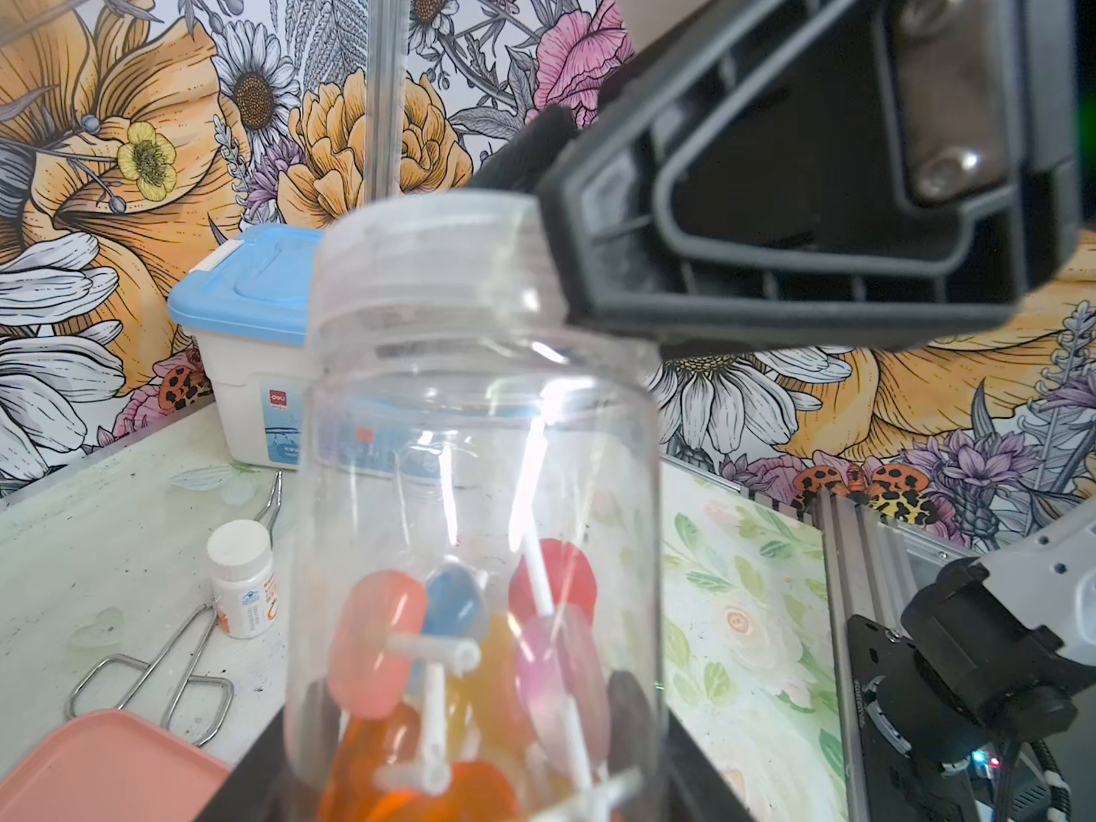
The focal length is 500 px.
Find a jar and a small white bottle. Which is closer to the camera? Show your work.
Jar: at (473, 702), depth ≈ 5.5 cm
Small white bottle: at (237, 548), depth ≈ 35.6 cm
Comparison: 5.5 < 35.6
Closer to the camera: jar
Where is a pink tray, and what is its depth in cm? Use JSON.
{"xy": [115, 784], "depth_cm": 30.4}
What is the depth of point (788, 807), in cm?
35.3
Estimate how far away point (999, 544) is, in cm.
59.3
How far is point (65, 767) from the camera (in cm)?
30.6
